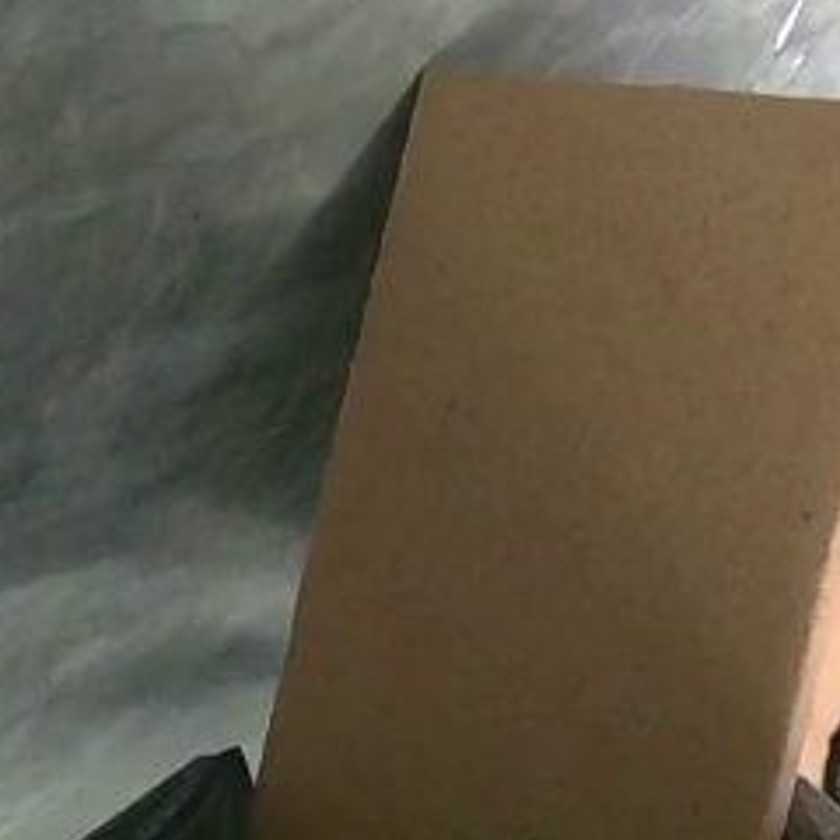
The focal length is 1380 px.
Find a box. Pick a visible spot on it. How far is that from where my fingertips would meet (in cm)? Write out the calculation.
Where the fingertips would meet: pixel (504, 791), depth ~ 14.9 cm
Box: pixel (645, 488), depth ~ 12.8 cm
Forward = object depth - fingertip depth = 12.8 - 14.9 = -2.1 cm
Right of the fingertips ~ 1.4 cm
Down from the fingertips ~ -3.1 cm
Total distance = sqrt(forward**2 + right**2 + down**2) = sqrt((-2.1)**2 + 1.4**2 + (-3.1)**2) = 4.0 cm
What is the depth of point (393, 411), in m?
0.135
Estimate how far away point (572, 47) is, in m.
0.151
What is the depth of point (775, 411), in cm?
12.5
